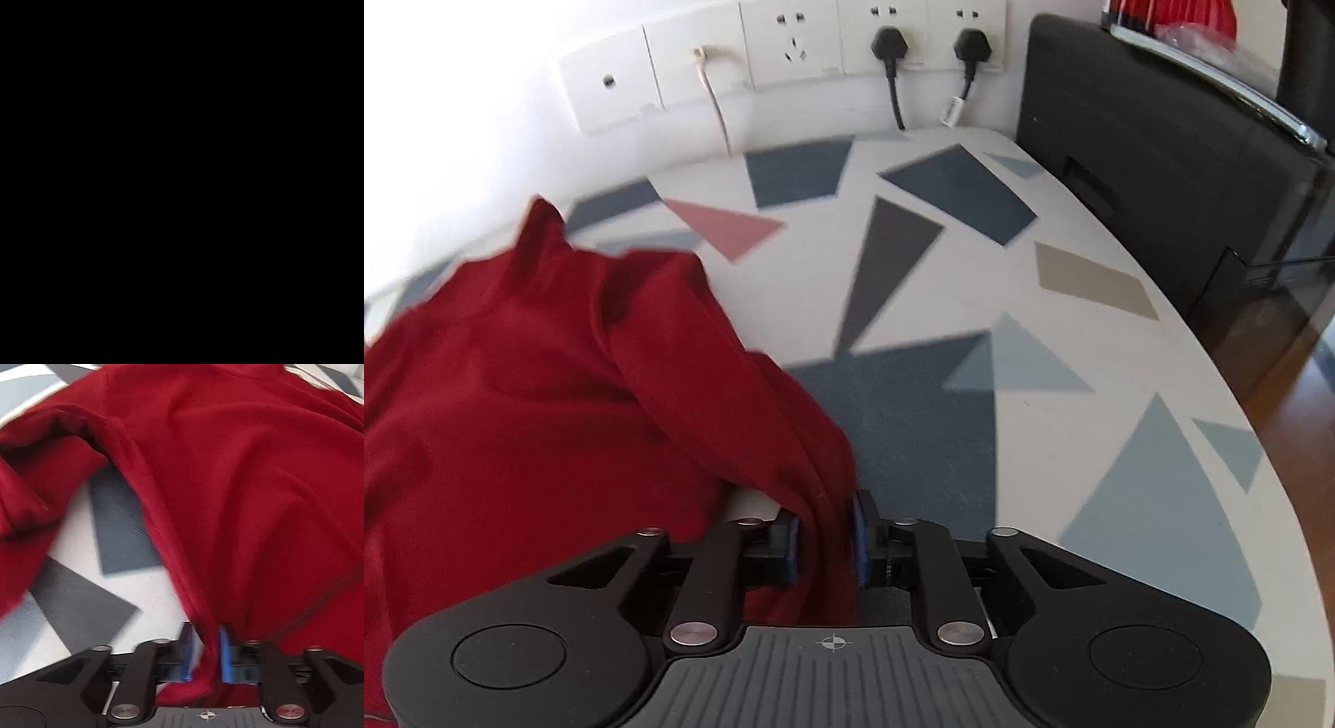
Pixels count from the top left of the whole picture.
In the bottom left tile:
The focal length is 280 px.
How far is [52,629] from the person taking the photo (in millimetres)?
172

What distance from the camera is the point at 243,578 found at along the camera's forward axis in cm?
18.0

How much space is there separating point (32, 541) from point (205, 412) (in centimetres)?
17.6

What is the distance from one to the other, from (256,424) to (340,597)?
0.547 ft

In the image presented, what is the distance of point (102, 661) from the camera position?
8.3cm

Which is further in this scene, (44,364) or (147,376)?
(44,364)

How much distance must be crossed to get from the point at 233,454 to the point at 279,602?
122mm

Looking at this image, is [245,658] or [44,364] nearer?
[245,658]

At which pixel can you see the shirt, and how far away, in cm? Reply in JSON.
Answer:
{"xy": [243, 472], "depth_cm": 21.3}

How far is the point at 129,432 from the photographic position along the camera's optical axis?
208mm

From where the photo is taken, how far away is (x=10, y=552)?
16.3cm

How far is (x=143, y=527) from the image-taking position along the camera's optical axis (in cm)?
21.2

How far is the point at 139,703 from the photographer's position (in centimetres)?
6.1

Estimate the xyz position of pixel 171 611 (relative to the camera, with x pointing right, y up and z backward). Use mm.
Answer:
(-8, -44, -186)

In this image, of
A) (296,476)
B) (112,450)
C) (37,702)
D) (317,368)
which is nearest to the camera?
(37,702)

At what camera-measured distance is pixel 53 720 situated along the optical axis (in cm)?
5.2

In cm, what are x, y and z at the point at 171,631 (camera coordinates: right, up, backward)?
(-0.8, -5.6, -18.0)

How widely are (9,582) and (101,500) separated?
9.7 cm
